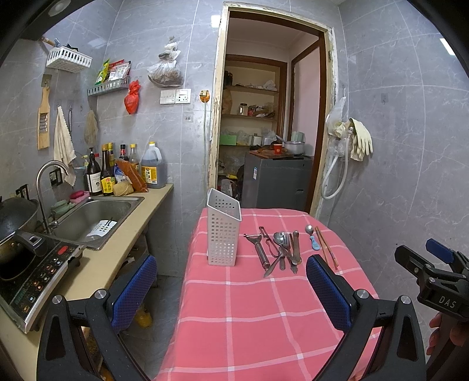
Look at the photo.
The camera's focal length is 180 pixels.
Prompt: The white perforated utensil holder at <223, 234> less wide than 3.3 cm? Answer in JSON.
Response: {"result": false}

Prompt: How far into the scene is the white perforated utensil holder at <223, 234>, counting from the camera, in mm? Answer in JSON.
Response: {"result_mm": 404}

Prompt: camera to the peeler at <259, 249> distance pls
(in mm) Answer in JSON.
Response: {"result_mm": 500}

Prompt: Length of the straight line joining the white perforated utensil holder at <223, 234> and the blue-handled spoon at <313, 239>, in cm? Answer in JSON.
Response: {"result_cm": 32.1}

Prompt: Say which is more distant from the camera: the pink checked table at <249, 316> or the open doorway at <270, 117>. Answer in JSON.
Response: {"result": "open doorway"}

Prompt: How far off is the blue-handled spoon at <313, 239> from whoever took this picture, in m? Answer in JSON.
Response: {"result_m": 0.545}

